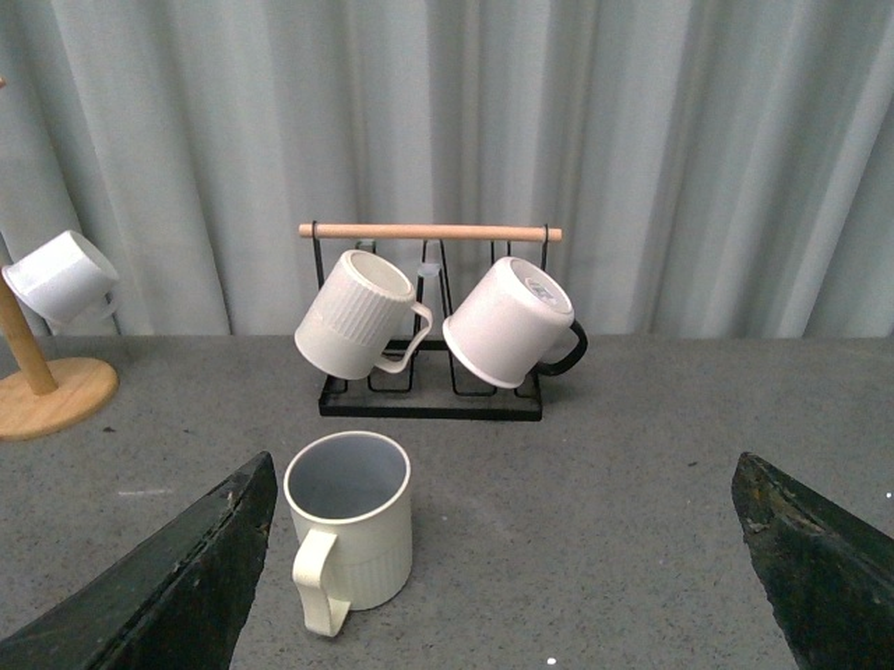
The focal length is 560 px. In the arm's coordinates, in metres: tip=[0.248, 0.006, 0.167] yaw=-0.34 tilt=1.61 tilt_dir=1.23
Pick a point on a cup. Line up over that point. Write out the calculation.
Cup: at (352, 539)
Where the gripper would land: below the picture
Offset right in the picture ≈ -0.071 m
Offset up in the picture ≈ 0.163 m
Picture right, in the arm's axes = (cos(yaw), sin(yaw)) = (cos(-0.34), sin(-0.34)) = (0.943, -0.333)
Picture up, in the arm's axes = (-sin(yaw), cos(yaw)) = (0.333, 0.943)
Move = offset right · picture right + offset up · picture up = -0.071 · (0.943, -0.333) + 0.163 · (0.333, 0.943) = (-0.013, 0.177) m
Target = tip + move = (0.248, 0.006) + (-0.013, 0.177) = (0.235, 0.183) m
Distance to move = √((-0.013)² + 0.177²) = 0.177 m
Lined up already (within 0.02 m)? 0.177 ≥ 0.02, so no
